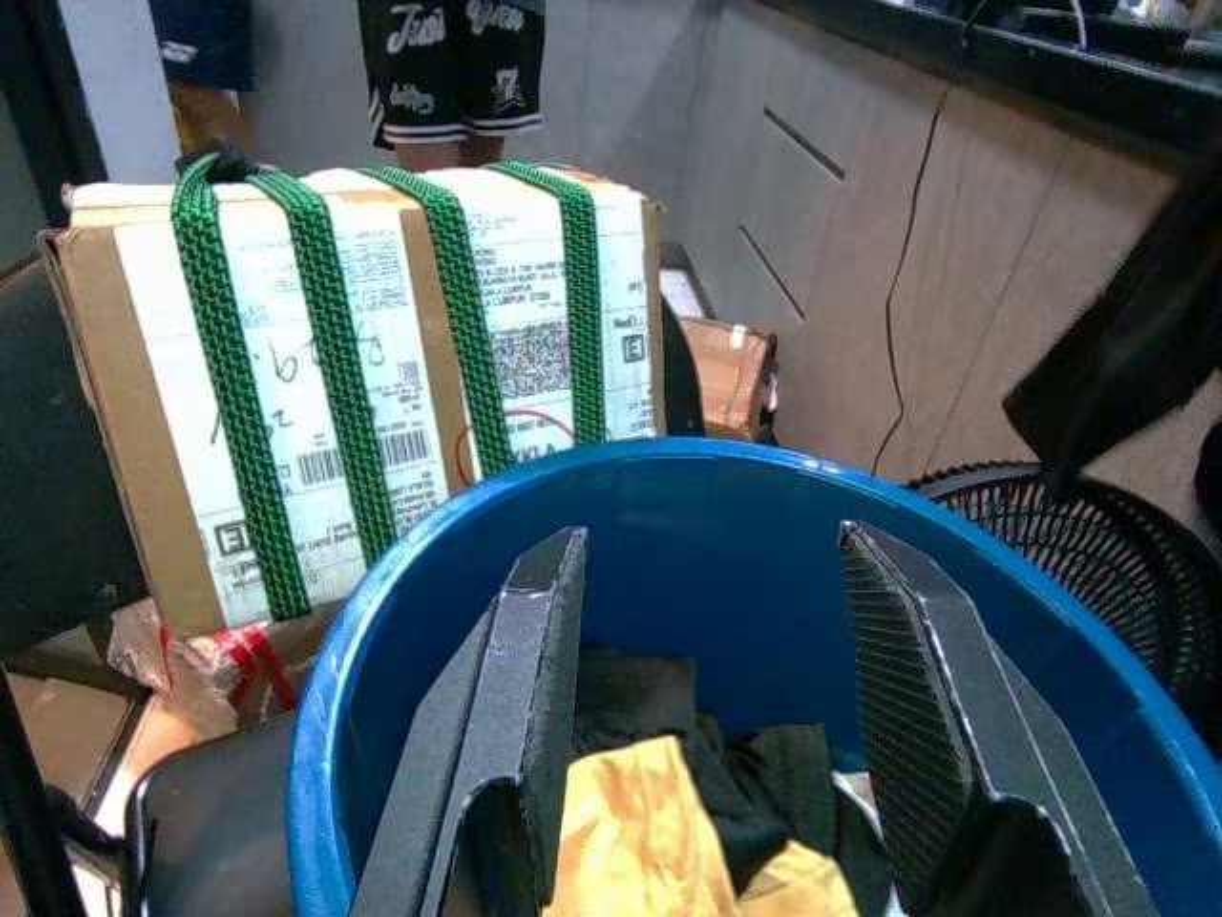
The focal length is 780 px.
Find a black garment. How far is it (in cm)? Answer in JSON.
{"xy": [451, 65], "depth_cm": 107.2}
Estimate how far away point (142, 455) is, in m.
0.281
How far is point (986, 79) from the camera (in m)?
0.837
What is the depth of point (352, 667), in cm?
25.2
